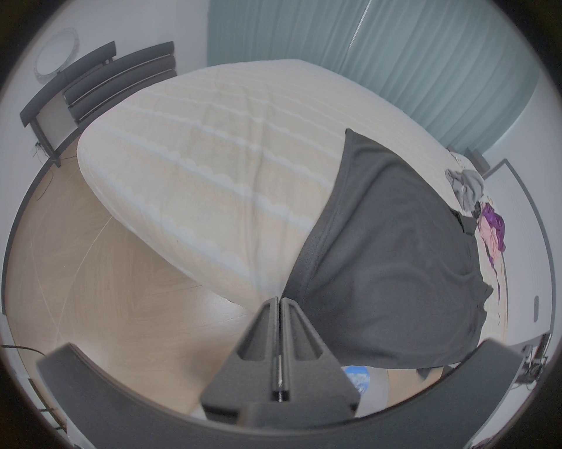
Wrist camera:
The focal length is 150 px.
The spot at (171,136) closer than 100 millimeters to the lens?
no

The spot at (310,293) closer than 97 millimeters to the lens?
no

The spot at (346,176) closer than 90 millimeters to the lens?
no

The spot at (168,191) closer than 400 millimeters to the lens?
yes

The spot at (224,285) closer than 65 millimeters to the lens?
no

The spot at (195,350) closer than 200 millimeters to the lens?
no

